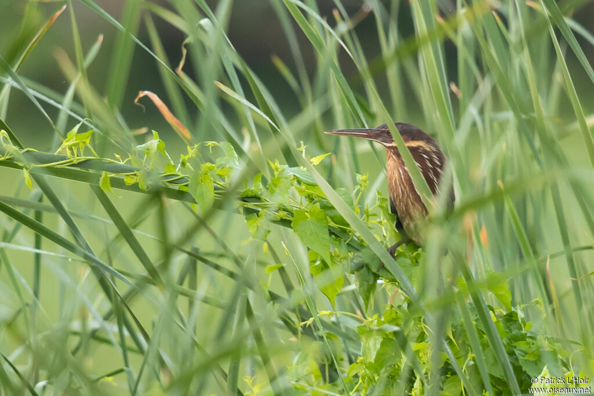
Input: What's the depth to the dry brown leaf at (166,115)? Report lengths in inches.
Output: Roughly 46.7 inches from the viewpoint.
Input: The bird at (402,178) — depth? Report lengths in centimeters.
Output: Somewhere near 126.3 centimeters.
